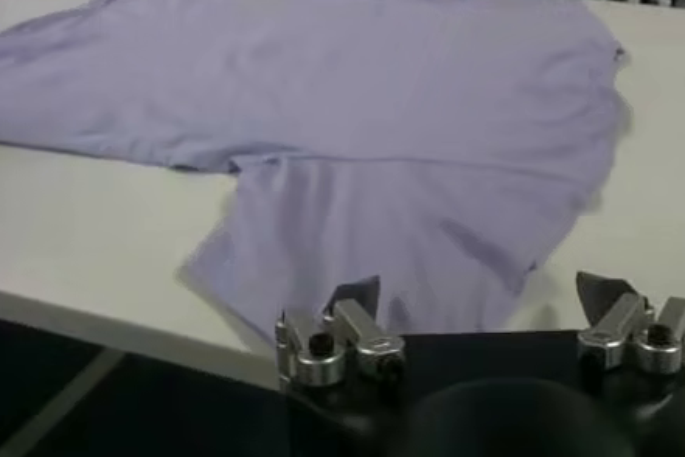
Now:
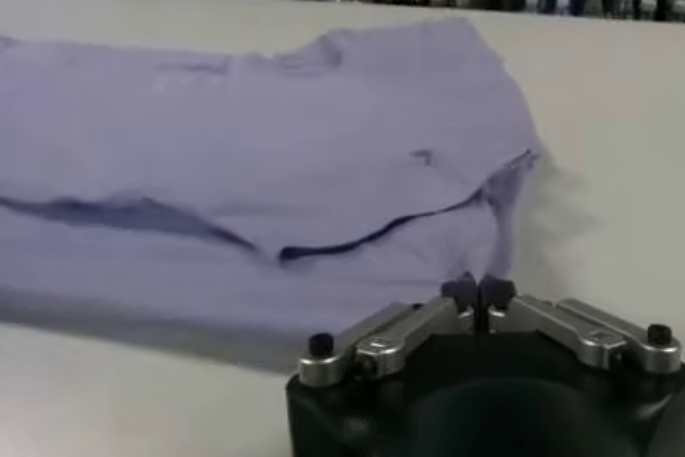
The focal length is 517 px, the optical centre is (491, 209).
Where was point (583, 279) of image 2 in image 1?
[651, 184]
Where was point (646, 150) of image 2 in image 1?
out of view
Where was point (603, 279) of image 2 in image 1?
[667, 185]
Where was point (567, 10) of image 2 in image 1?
hidden
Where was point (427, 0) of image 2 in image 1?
out of view
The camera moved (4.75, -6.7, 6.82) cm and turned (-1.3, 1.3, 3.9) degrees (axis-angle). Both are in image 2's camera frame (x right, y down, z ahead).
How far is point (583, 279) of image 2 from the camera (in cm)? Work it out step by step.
Match in image 1: (651, 184)
Lens distortion: small
Without the rotation = (651, 184) rotated by (1.3, -1.3, -3.9) degrees = (636, 162)
Parallax in y = 162 - 279 = -117 px
Pixels from centre = 162 - 209 = -47 px
Depth = (focal length · move down - pixels from centre · move ahead) / parallax = (517 · (-6.7) - (-47) · 6.82) / (-117) = (-3463.9 - (-320.54)) / (-117) = -3143.36 / (-117) = 26.9 cm
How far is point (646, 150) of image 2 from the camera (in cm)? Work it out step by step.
Match in image 1: out of view, so can't triangulate
Estimated depth ≈ 36.4 cm
